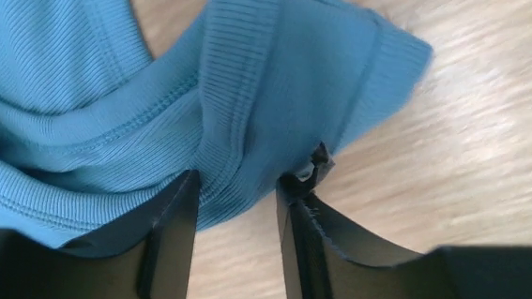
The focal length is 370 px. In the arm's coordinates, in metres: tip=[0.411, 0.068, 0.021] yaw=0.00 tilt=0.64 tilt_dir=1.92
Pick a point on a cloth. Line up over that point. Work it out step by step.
Cloth: pixel (68, 127)
Where the gripper would land: (236, 182)
Error right in the image ~ -0.073 m
Error up in the image ~ 0.019 m
Image right, in the arm's axes = (cos(yaw), sin(yaw)) = (cos(0.00), sin(0.00)) = (1.000, 0.000)
Image up, in the arm's axes = (-sin(yaw), cos(yaw)) = (0.000, 1.000)
Move = error right * image right + error up * image up = -0.073 * (1.000, 0.000) + 0.019 * (0.000, 1.000) = (-0.073, 0.019) m
New position = tip + move = (0.411, 0.068) + (-0.073, 0.019) = (0.338, 0.087) m
Distance to move = sqrt((-0.073)**2 + 0.019**2) = 0.075 m
Lined up before moving (within 0.02 m)? 0.075 >= 0.02, so no
